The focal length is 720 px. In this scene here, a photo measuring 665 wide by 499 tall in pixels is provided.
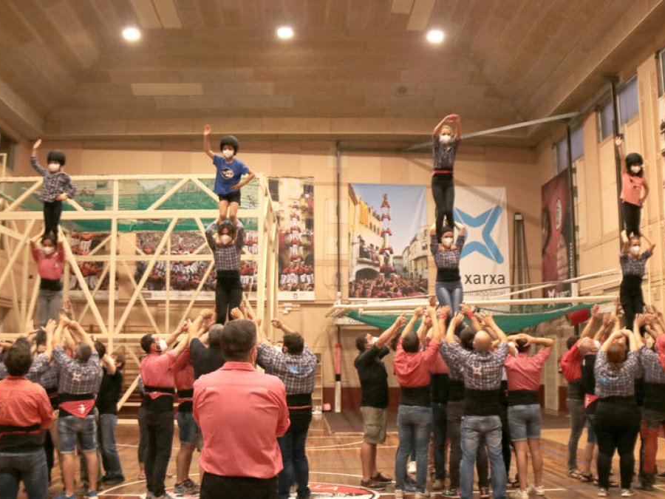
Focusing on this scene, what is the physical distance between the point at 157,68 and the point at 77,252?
5.39 m

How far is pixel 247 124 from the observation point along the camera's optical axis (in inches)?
795

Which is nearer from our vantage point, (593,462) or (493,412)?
(493,412)

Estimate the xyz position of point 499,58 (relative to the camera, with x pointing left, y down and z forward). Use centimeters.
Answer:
(-419, -481, 1805)

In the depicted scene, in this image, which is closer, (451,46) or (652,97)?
(652,97)

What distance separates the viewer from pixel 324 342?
785 inches

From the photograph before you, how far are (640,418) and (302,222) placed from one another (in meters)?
13.5

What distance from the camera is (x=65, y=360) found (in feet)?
25.1

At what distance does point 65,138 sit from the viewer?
2034 cm

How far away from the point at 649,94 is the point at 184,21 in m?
10.7

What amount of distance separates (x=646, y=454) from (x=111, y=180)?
34.5 feet

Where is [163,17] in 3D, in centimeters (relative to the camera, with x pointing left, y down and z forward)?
(399, -549, 1703)

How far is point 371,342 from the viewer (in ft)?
30.0

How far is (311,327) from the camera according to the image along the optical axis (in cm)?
1996

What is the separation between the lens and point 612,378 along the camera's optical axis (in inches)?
304

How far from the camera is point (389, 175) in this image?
20817 millimetres

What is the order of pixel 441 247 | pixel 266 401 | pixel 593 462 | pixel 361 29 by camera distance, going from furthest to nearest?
pixel 361 29
pixel 593 462
pixel 441 247
pixel 266 401

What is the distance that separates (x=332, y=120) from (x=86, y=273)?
7.99m

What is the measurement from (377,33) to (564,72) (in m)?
4.64

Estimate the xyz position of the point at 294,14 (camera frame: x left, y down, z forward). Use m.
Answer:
(0.90, -5.54, 16.94)

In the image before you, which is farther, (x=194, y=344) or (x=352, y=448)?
(x=352, y=448)

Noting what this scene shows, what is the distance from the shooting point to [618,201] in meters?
16.3

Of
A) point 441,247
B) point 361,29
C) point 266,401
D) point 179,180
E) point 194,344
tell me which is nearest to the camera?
point 266,401
